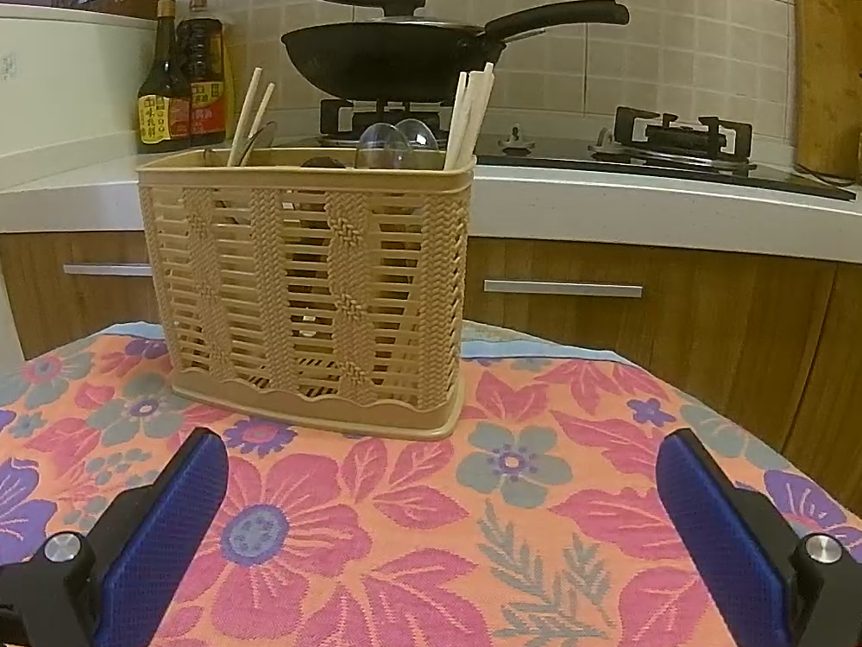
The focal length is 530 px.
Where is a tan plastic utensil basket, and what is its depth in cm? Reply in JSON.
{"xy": [307, 289], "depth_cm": 26.5}
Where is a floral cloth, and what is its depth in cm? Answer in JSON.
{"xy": [470, 640], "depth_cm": 16.9}
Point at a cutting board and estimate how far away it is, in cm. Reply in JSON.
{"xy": [844, 24], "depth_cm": 80.5}
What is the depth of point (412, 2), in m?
0.68
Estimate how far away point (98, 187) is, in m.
0.47
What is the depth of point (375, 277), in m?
0.26
